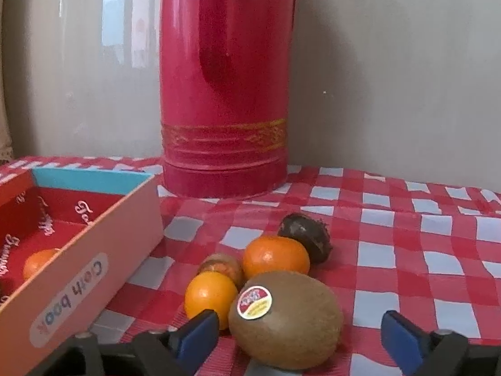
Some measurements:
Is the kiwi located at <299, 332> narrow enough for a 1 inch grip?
no
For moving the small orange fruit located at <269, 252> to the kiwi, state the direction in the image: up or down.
down
